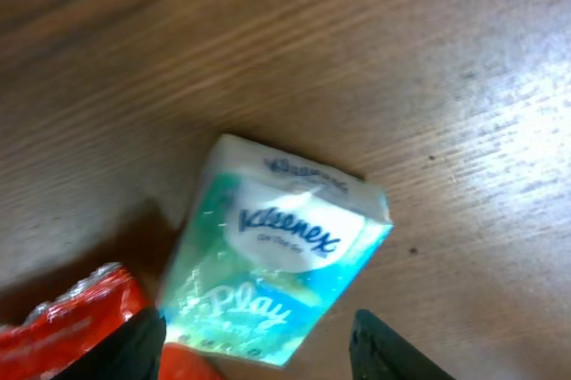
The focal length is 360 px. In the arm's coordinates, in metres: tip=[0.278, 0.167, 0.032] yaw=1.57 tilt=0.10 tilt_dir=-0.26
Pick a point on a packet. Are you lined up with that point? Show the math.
Packet: pixel (288, 227)
Where the gripper would land: (255, 287)
Offset right in the picture ~ 0.009 m
Offset up in the picture ~ 0.021 m
Picture right, in the arm's axes = (cos(yaw), sin(yaw)) = (cos(1.57), sin(1.57)) = (0.001, 1.000)
Picture up, in the arm's axes = (-sin(yaw), cos(yaw)) = (-1.000, 0.001)
Move = offset right * picture right + offset up * picture up = 0.009 * (0.001, 1.000) + 0.021 * (-1.000, 0.001) = (-0.021, 0.009) m
Goal = tip + move = (0.278, 0.167) + (-0.021, 0.009) = (0.257, 0.176) m
Length of the move = sqrt((-0.021)**2 + 0.009**2) = 0.023 m
Lined up (within 0.02 m)? 0.023 >= 0.02, so no
